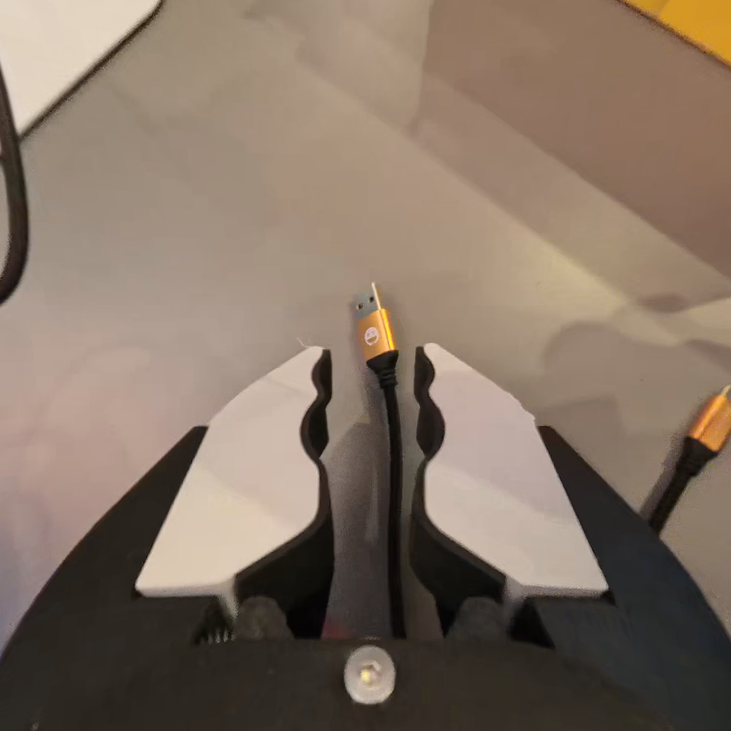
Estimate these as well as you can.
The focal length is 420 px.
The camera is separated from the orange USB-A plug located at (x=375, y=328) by 16.4 cm.
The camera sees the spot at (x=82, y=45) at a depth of 20.9 cm.
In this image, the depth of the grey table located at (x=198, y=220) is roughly 18.9 cm.
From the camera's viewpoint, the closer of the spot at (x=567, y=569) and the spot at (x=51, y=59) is the spot at (x=567, y=569).
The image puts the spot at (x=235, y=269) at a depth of 18.3 cm.
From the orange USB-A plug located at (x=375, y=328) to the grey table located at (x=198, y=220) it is 9.5 cm.
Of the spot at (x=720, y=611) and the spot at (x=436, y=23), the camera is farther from the spot at (x=436, y=23).
